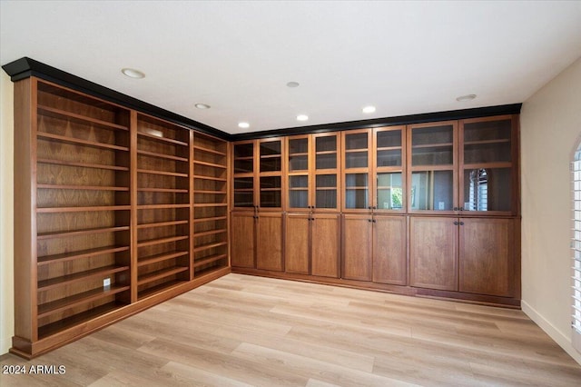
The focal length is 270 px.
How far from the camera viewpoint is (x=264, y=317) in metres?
2.96

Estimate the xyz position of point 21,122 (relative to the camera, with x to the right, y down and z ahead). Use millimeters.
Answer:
(-2269, -601, 2254)

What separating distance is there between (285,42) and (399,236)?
2862 mm

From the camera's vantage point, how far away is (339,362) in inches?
84.6

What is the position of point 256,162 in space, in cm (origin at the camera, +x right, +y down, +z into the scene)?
(-58, -54, 457)

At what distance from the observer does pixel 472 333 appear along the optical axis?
8.48 feet

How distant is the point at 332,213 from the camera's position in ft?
13.2

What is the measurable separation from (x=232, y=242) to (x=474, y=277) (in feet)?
11.8

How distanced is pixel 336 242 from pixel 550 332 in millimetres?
2380

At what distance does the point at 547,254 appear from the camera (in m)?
2.61

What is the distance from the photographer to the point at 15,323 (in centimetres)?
230

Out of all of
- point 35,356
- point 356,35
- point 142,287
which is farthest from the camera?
point 142,287

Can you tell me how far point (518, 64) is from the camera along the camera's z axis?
2191 millimetres

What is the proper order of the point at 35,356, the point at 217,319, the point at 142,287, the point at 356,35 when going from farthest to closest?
the point at 142,287 → the point at 217,319 → the point at 35,356 → the point at 356,35

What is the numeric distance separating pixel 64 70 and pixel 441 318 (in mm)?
4397

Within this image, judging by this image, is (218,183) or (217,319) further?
(218,183)

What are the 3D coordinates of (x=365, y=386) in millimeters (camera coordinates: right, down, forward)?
(522, 1345, 1864)

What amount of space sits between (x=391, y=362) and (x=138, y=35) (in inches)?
121

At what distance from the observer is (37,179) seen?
2.46 metres

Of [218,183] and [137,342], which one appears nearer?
[137,342]

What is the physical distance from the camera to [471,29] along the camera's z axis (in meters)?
1.74

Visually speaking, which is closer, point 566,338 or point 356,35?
point 356,35

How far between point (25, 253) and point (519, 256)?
500cm
